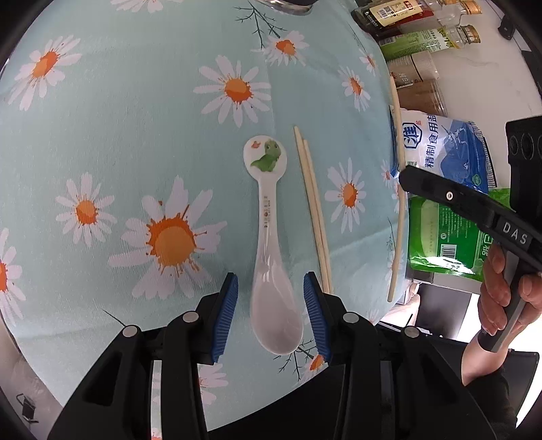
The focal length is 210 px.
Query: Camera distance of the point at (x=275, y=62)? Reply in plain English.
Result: The z-distance from the camera to the point at (x=275, y=62) is 5.1 inches.
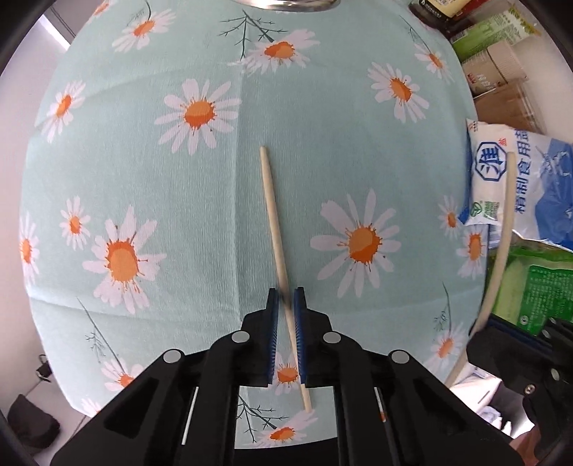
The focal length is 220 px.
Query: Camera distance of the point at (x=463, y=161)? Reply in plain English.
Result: The z-distance from the camera to the point at (x=463, y=161) is 5.8 inches.
